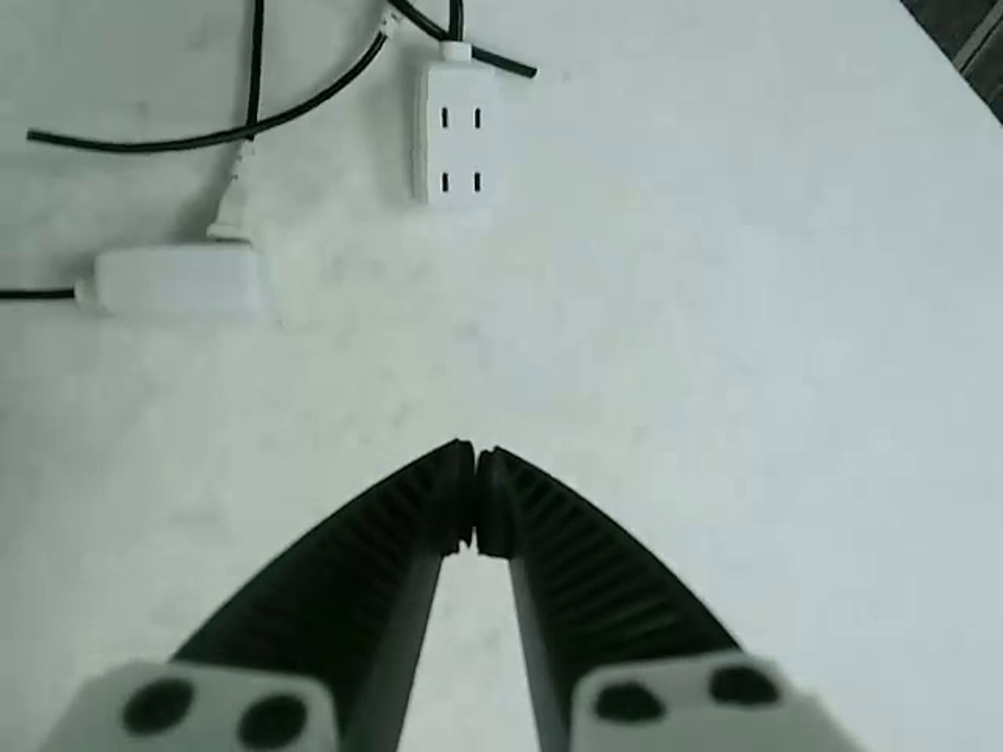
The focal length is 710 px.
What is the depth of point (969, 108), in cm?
34.9
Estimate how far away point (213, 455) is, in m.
0.264
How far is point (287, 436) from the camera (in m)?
0.270
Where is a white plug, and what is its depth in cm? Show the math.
Pixel: (458, 155)
Endpoints: (458, 43), (458, 207)
Size in the image = 207 − 43 = 164 px
Real size ≈ 6.4 cm
Distance from the camera = focal length × real size / size in the image = 710 × 6.4 / 164 = 27.7 cm
